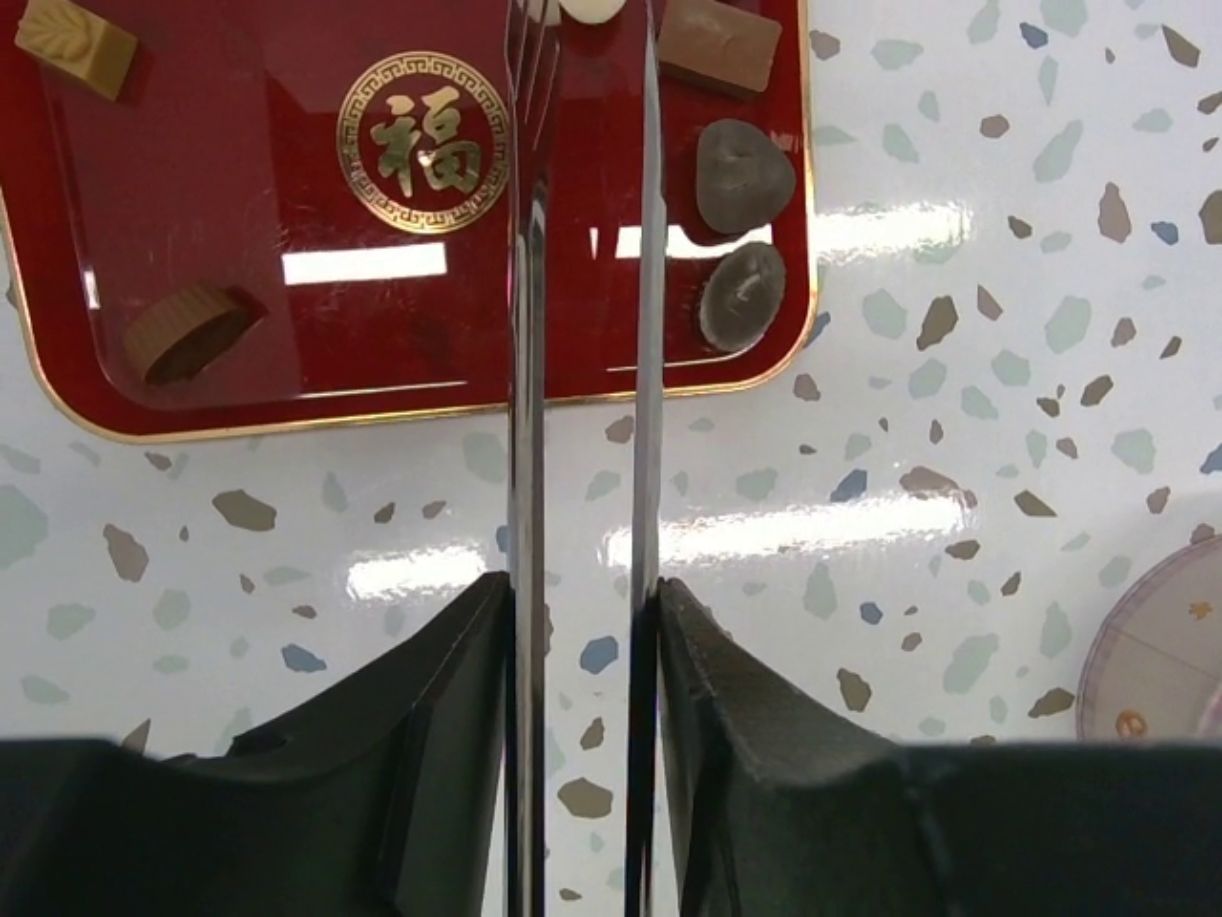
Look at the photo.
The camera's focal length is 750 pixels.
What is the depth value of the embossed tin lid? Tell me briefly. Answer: The depth at the embossed tin lid is 26.0 cm.
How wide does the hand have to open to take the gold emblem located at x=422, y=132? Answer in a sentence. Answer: The real width of the gold emblem located at x=422, y=132 is roughly 5.3 cm.
